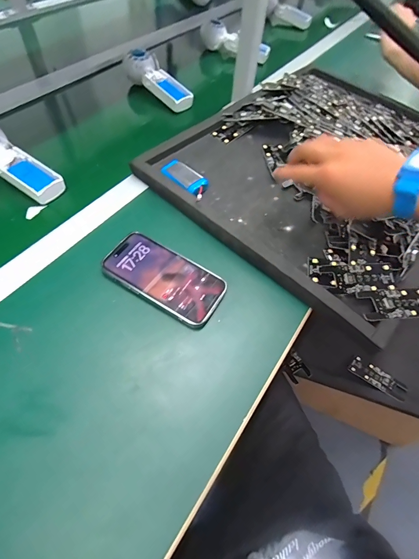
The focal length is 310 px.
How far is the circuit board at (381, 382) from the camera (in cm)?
58.1
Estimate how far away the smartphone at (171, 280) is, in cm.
38.8
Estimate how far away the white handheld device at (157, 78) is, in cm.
63.5
